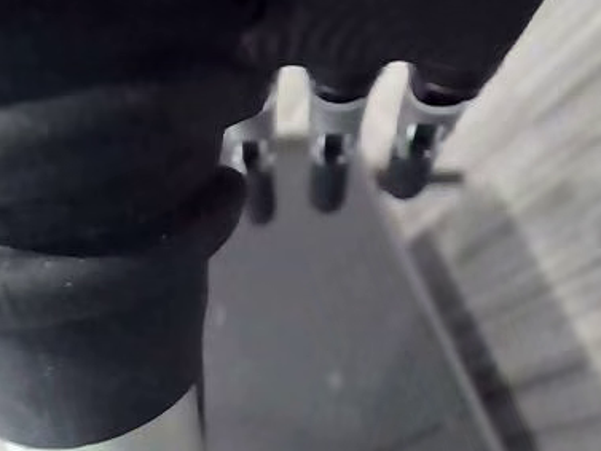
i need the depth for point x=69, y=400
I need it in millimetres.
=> ~61 mm
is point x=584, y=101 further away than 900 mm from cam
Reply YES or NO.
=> NO
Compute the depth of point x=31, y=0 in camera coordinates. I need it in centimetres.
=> ~4.2 cm
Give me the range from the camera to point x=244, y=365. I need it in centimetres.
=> ~45.4 cm
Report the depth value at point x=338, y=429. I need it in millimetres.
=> ~468 mm
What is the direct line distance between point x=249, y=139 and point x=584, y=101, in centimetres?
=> ~64.5 cm
